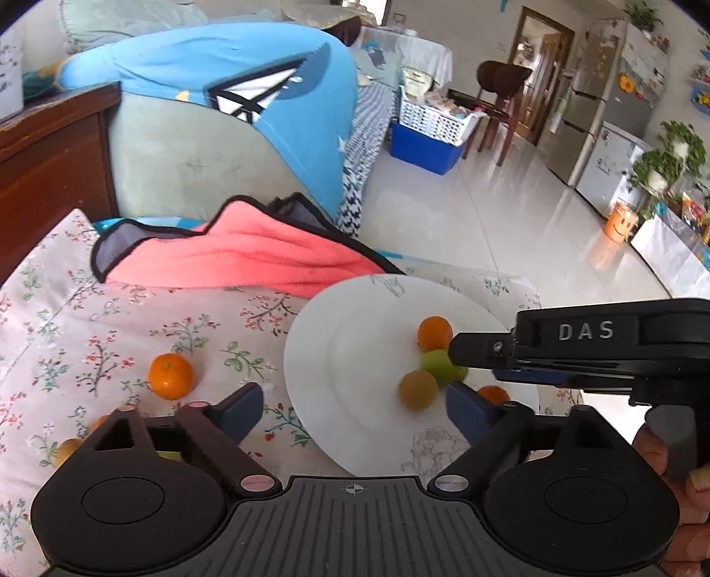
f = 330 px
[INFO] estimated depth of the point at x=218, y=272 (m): 0.282
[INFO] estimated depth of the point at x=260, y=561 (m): 0.038
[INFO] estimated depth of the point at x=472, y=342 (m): 0.174
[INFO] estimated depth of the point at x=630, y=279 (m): 1.325
